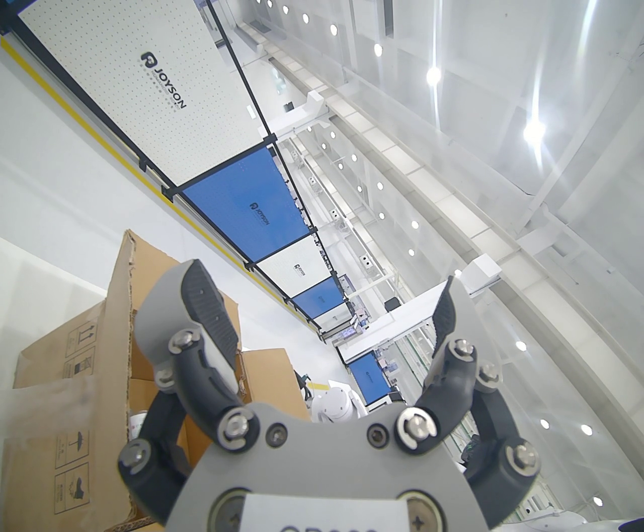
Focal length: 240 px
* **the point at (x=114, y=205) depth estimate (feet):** 5
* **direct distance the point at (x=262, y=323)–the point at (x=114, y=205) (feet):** 6
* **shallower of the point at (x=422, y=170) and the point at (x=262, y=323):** point at (x=262, y=323)
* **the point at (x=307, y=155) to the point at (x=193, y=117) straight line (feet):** 25
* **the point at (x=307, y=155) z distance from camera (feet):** 29
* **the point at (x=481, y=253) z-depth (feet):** 17
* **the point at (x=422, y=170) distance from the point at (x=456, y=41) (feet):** 9
